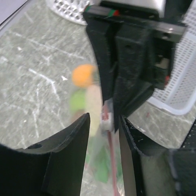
Work out how far the spot at pixel <14, 87> is from the camera's viewpoint. (Unit: centimeters) Roughly is fine.
Answer: 54cm
How far is the spot at pixel <172, 94> from the spot at pixel <1, 26>? (Unit: centimeters) Roughly is fine.
Answer: 64cm
farther from camera: the spot at pixel <162, 132> than the spot at pixel <123, 82>? Yes or no?
Answer: Yes
How far is the spot at pixel <135, 9> from where the picture was taken? (Unit: centimeters) Roughly is fine.
Answer: 11cm
